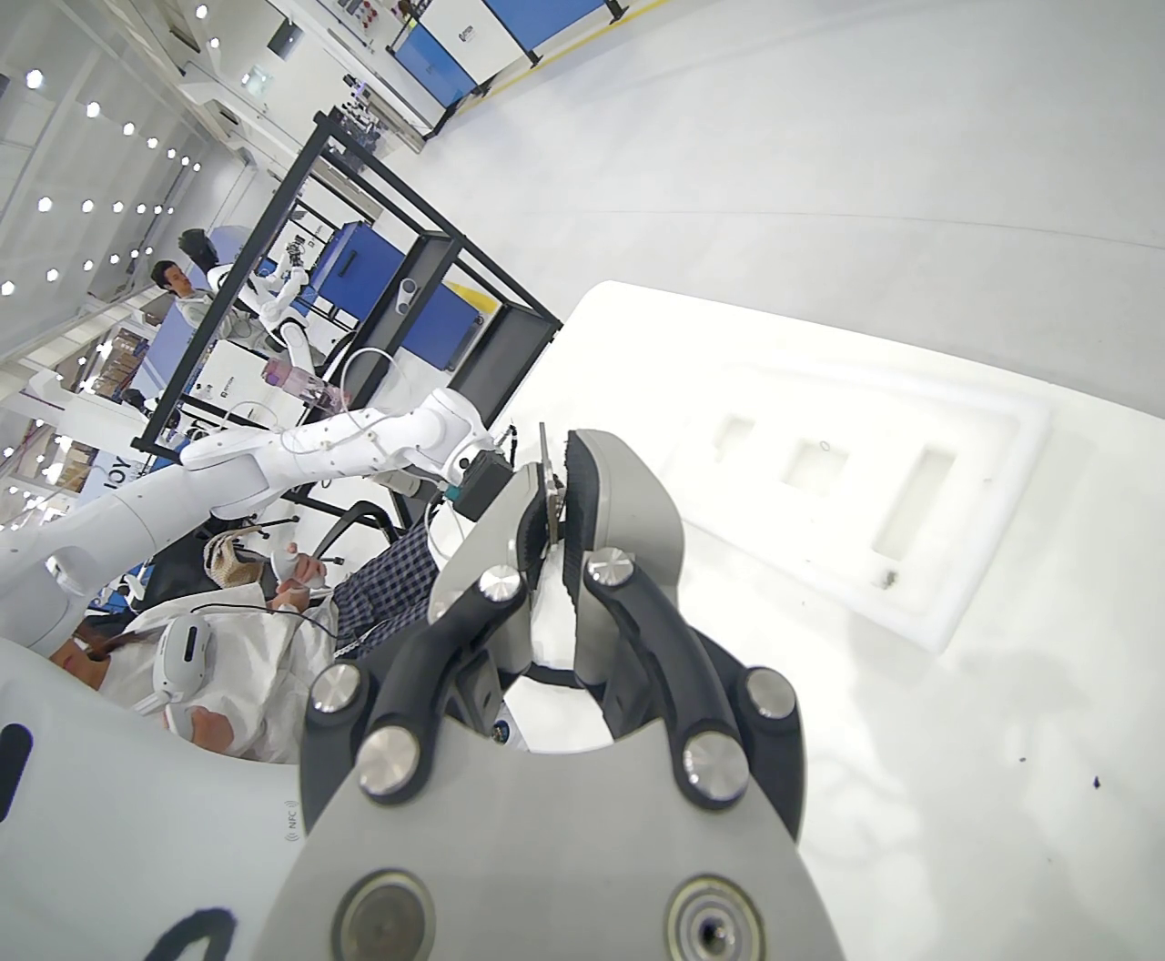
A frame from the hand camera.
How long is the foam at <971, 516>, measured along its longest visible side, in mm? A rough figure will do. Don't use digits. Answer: Three hundred eighteen millimetres.
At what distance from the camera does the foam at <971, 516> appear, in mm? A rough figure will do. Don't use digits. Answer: Three hundred eleven millimetres.
